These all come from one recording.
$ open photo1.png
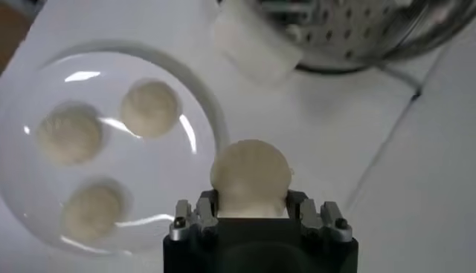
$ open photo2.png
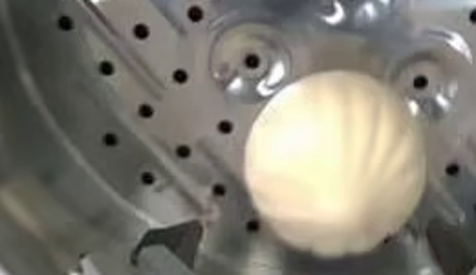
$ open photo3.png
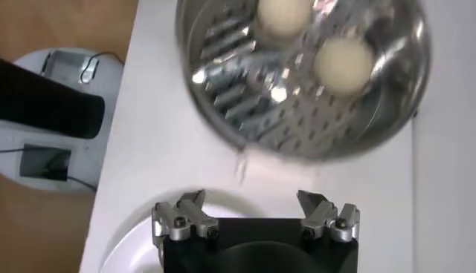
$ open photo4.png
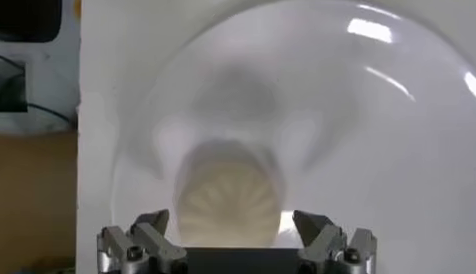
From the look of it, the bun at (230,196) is 26.1 centimetres from the camera.
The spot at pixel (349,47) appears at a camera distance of 26.2 centimetres.
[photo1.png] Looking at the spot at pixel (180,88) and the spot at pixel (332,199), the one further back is the spot at pixel (332,199).
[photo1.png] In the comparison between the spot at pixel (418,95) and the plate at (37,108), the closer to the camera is the plate at (37,108).
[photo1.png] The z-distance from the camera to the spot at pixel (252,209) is 22.0 centimetres.
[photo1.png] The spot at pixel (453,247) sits 61.9 centimetres from the camera.
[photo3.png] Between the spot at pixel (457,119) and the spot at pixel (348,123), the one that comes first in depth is the spot at pixel (348,123).
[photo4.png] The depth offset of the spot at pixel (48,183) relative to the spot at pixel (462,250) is 71.0 centimetres.
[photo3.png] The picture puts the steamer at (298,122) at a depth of 32.6 centimetres.
